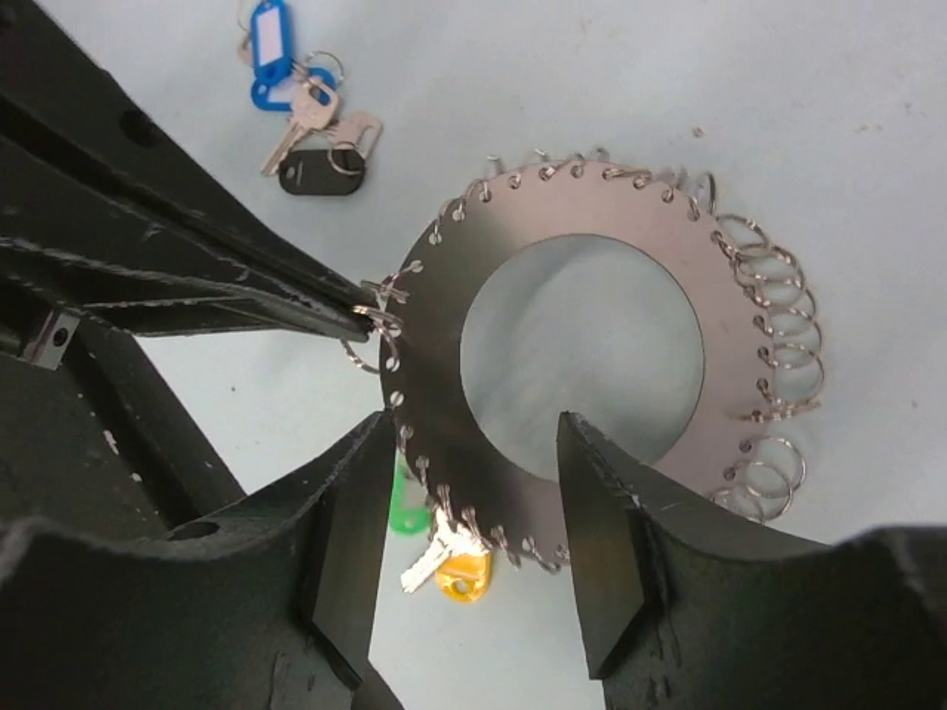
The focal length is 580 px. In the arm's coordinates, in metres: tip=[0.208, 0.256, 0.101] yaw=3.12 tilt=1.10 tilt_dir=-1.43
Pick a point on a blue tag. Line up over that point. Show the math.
Blue tag: pixel (271, 33)
Spot straight below the gripper: (543, 439)
Offset right in the picture ≈ -0.129 m
Offset up in the picture ≈ 0.204 m
Picture right, in the arm's axes = (cos(yaw), sin(yaw)) = (cos(3.12), sin(3.12)) = (-1.000, 0.022)
Picture up, in the arm's axes = (-sin(yaw), cos(yaw)) = (-0.022, -1.000)
Move = offset right × picture right + offset up × picture up = -0.129 × (-1.000, 0.022) + 0.204 × (-0.022, -1.000) = (0.125, -0.207) m
Goal = tip + move = (0.208, 0.256) + (0.125, -0.207) = (0.333, 0.049) m
Distance to move = √(0.125² + (-0.207)²) = 0.242 m
Lined up already (within 0.02 m)? 0.242 ≥ 0.02, so no
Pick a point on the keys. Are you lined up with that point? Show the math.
Keys: pixel (308, 116)
Spot straight below the gripper: (543, 439)
Offset right in the picture ≈ -0.107 m
Offset up in the picture ≈ 0.157 m
Picture right, in the arm's axes = (cos(yaw), sin(yaw)) = (cos(3.12), sin(3.12)) = (-1.000, 0.022)
Picture up, in the arm's axes = (-sin(yaw), cos(yaw)) = (-0.022, -1.000)
Move = offset right × picture right + offset up × picture up = -0.107 × (-1.000, 0.022) + 0.157 × (-0.022, -1.000) = (0.104, -0.159) m
Goal = tip + move = (0.208, 0.256) + (0.104, -0.159) = (0.312, 0.097) m
Distance to move = √(0.104² + (-0.159)²) = 0.190 m
Lined up (within 0.02 m)? 0.190 ≥ 0.02, so no
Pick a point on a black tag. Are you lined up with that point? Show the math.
Black tag: pixel (321, 170)
Spot straight below the gripper: (543, 439)
Offset right in the picture ≈ -0.099 m
Offset up in the picture ≈ 0.127 m
Picture right, in the arm's axes = (cos(yaw), sin(yaw)) = (cos(3.12), sin(3.12)) = (-1.000, 0.022)
Picture up, in the arm's axes = (-sin(yaw), cos(yaw)) = (-0.022, -1.000)
Move = offset right × picture right + offset up × picture up = -0.099 × (-1.000, 0.022) + 0.127 × (-0.022, -1.000) = (0.096, -0.129) m
Goal = tip + move = (0.208, 0.256) + (0.096, -0.129) = (0.304, 0.127) m
Distance to move = √(0.096² + (-0.129)²) = 0.161 m
Lined up (within 0.02 m)? 0.161 ≥ 0.02, so no
